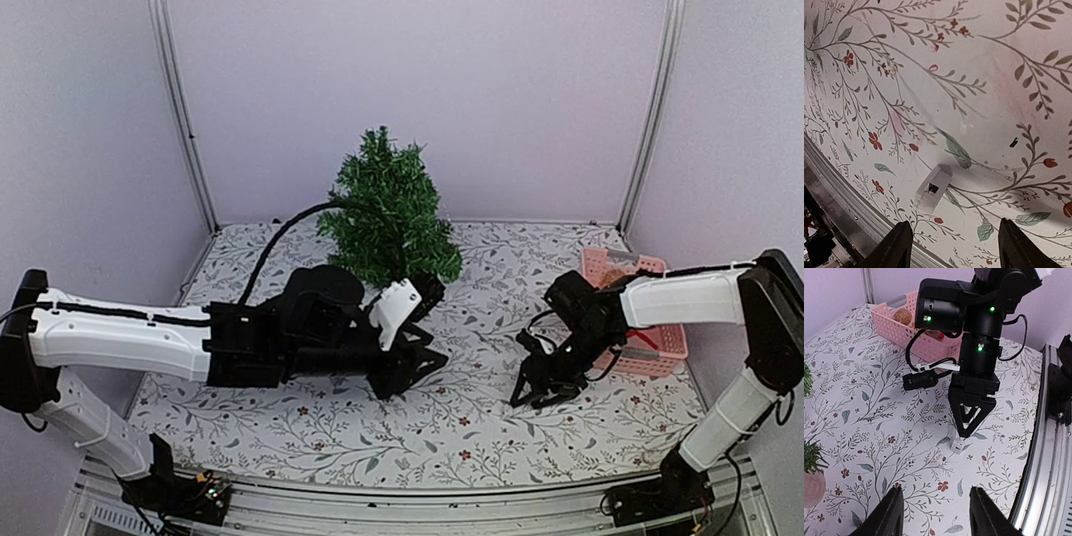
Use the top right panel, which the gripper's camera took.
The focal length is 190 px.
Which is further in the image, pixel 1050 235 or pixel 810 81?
pixel 810 81

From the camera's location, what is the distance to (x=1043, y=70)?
65mm

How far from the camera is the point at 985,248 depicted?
133mm

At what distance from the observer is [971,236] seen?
13.5 cm

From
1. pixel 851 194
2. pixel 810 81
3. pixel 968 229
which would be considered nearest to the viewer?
pixel 968 229

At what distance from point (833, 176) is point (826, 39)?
0.795 feet

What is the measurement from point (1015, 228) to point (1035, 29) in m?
0.088

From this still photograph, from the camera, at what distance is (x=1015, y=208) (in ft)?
0.327

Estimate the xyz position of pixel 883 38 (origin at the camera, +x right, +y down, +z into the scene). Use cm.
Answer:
(-3.6, -6.1, 10.9)

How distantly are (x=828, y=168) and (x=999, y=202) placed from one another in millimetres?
310

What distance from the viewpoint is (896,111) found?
126mm

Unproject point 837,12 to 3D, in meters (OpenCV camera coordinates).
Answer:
(-0.090, -0.105, 0.128)

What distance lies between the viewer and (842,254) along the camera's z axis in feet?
2.595

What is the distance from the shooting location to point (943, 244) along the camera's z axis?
0.167 m

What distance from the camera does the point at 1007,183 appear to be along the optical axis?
0.097 m

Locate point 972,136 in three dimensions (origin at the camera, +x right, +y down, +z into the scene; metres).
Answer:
(0.018, 0.002, 0.099)

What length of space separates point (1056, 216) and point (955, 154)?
0.070 m

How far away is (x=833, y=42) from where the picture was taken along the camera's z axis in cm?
14.7

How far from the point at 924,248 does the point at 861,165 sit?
12.2 cm

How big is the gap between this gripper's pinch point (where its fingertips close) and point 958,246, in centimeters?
7.9

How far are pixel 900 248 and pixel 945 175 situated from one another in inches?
2.15

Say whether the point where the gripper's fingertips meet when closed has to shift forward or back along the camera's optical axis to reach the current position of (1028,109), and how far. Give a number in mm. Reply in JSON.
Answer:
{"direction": "back", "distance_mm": 18}

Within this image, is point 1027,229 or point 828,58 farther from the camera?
point 828,58

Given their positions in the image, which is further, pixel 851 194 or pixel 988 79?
pixel 851 194

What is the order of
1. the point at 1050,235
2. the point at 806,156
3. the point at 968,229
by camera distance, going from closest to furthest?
the point at 1050,235
the point at 968,229
the point at 806,156

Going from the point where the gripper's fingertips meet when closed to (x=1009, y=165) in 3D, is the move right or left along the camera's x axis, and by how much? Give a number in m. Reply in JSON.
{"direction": "right", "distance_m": 0.028}

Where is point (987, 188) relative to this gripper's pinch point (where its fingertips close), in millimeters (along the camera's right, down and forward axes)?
(21, -20, 13)
